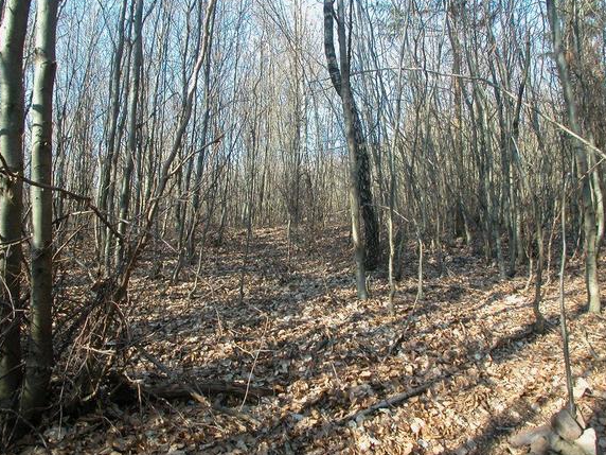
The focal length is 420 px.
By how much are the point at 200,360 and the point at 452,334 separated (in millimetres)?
2593

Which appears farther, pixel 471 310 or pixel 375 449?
pixel 471 310

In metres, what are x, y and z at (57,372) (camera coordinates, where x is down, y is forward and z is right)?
(0.94, 2.66, -1.58)

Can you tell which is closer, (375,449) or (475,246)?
(375,449)

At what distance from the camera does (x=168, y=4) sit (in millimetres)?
7386

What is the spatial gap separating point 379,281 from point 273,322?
2.25 metres

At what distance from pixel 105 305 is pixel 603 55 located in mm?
9282

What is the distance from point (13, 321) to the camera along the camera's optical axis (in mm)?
2378

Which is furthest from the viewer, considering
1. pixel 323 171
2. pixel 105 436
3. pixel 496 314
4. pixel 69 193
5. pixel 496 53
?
pixel 323 171

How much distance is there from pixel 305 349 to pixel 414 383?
3.44ft

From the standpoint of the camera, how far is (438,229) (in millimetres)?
7341

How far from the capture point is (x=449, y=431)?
3133 mm

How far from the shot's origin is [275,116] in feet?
45.5

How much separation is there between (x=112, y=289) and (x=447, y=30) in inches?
248

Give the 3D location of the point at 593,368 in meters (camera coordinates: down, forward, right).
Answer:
(1.25, 3.82, 2.58)

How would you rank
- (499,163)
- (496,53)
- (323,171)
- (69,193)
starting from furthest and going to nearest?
1. (323,171)
2. (499,163)
3. (496,53)
4. (69,193)

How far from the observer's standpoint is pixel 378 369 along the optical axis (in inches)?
151

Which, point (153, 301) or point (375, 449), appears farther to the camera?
point (153, 301)

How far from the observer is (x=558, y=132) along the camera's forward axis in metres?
6.02

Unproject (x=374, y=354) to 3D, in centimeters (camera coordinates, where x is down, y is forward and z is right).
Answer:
(123, 409, 69)

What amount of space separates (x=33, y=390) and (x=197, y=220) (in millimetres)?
3931

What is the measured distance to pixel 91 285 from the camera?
2.87 metres

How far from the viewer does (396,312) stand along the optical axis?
5044mm
